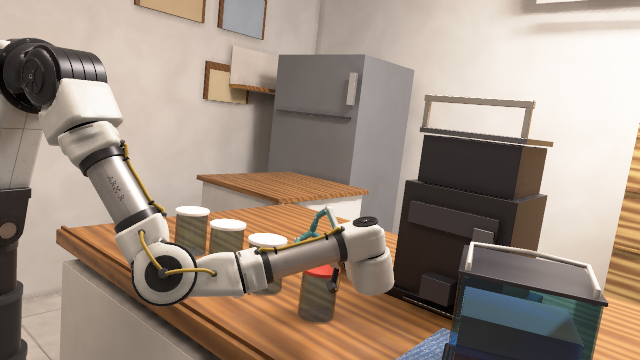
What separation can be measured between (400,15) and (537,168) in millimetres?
2941

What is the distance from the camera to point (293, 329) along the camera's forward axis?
3.245ft

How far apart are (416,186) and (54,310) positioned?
2.527 metres

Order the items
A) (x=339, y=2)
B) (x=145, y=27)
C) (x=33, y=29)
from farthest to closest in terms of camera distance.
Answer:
(x=339, y=2)
(x=145, y=27)
(x=33, y=29)

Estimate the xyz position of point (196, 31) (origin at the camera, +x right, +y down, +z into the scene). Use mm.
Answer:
(-945, -1136, 3376)

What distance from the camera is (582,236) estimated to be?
9.725 ft

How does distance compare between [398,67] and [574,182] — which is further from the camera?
[398,67]

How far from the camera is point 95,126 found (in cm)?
72.5

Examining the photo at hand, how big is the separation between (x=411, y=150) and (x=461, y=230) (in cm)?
271.2

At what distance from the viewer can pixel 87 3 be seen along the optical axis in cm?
276.7

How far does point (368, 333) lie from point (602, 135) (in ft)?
8.585

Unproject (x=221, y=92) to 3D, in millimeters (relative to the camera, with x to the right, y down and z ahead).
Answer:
(-807, -717, 3614)

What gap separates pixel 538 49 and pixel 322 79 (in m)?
1.534

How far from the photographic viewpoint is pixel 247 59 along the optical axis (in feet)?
12.273

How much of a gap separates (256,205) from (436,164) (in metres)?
1.501

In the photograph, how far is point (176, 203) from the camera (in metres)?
3.510

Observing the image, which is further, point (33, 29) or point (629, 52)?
point (629, 52)

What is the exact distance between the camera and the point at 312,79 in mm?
3332

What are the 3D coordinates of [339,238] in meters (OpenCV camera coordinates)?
(0.035, 0.104, 0.784)

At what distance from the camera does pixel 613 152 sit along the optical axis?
9.300 ft

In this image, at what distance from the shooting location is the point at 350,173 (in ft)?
10.286

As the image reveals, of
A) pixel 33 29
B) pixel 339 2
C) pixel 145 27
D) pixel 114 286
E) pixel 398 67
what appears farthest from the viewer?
pixel 339 2
